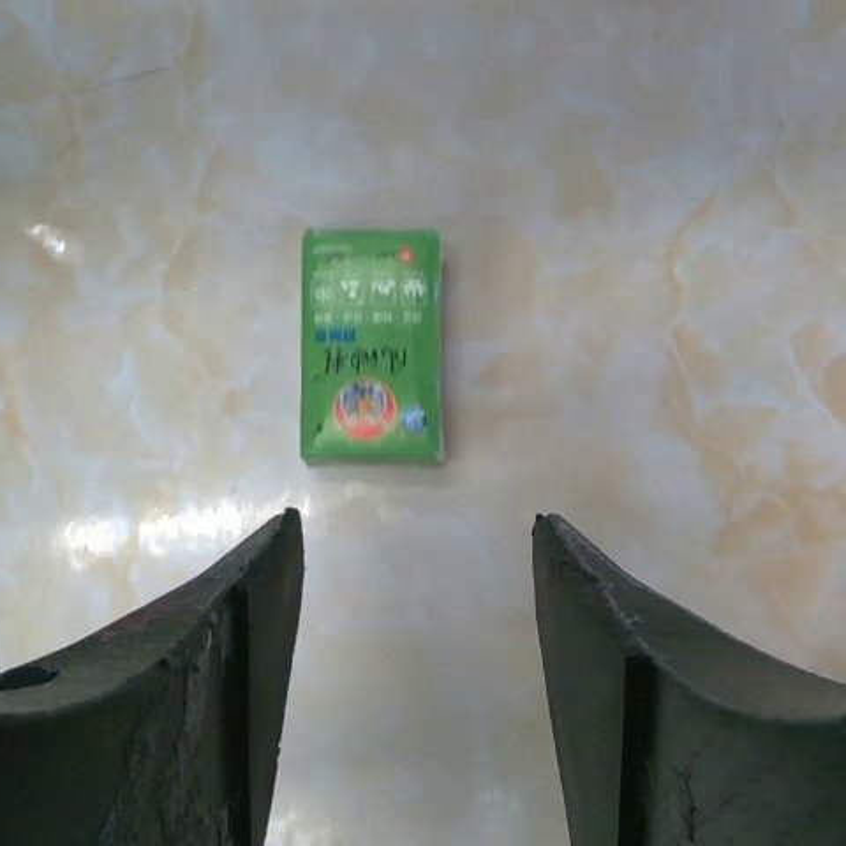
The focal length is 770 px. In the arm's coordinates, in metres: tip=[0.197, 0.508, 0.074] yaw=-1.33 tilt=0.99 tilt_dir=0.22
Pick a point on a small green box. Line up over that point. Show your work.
Small green box: pixel (372, 268)
Going straight down, the gripper lands at: (415, 530)
Gap right in the image ≈ -0.011 m
Gap up in the image ≈ 0.064 m
Image right, in the arm's axes = (cos(yaw), sin(yaw)) = (cos(-1.33), sin(-1.33)) = (0.238, -0.971)
Image up, in the arm's axes = (-sin(yaw), cos(yaw)) = (0.971, 0.238)
Move = gap right * image right + gap up * image up = -0.011 * (0.238, -0.971) + 0.064 * (0.971, 0.238) = (0.060, 0.026) m
Target = tip + move = (0.197, 0.508) + (0.060, 0.026) = (0.257, 0.534) m
Length of the move = sqrt(0.060^2 + 0.026^2) = 0.065 m
Lined up to begin with (within 0.02 m)? 0.065 >= 0.02, so no
